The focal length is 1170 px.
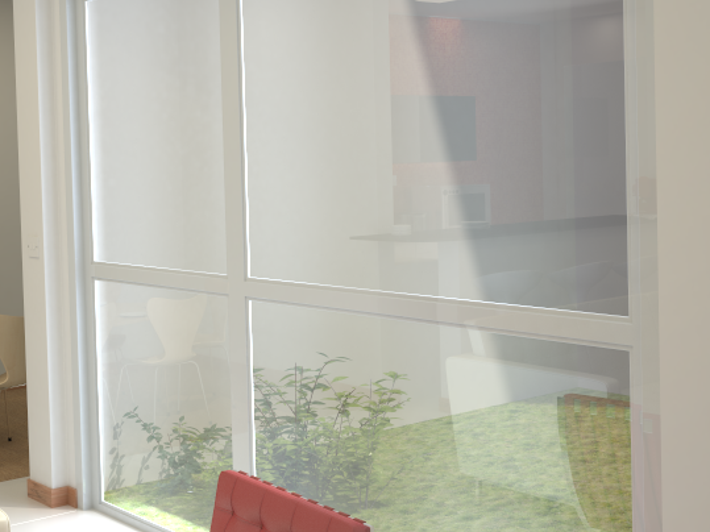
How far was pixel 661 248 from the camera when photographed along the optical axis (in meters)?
3.28

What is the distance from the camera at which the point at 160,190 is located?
5277mm

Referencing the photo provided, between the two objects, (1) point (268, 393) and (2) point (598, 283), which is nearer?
(2) point (598, 283)

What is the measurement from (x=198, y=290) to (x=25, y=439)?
2.96 meters

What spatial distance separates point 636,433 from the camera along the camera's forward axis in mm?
3462

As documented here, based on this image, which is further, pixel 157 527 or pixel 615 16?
pixel 157 527

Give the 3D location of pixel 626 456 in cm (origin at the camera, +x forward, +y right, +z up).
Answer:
(351, 78, -55)

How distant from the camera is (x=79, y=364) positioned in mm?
5854

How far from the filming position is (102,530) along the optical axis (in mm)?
5613

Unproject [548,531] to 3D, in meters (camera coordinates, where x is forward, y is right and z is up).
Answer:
(3.75, 0.60, -0.82)

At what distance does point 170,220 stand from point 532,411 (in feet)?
6.98

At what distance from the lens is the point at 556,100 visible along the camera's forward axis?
3.58 m

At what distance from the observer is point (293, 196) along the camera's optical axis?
4.56m

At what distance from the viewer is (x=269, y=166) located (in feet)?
15.3

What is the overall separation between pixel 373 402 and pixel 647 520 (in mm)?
1199

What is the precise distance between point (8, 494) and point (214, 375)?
1853 mm

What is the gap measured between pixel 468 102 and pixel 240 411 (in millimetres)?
1787

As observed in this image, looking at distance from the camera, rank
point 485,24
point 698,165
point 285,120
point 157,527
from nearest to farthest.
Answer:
point 698,165, point 485,24, point 285,120, point 157,527

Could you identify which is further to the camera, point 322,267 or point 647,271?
point 322,267

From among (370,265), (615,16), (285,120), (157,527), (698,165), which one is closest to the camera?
(698,165)

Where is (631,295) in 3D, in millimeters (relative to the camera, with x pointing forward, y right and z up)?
(3443, 789, -82)

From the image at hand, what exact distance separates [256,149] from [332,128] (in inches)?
18.9

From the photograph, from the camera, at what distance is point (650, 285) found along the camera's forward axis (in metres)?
3.32
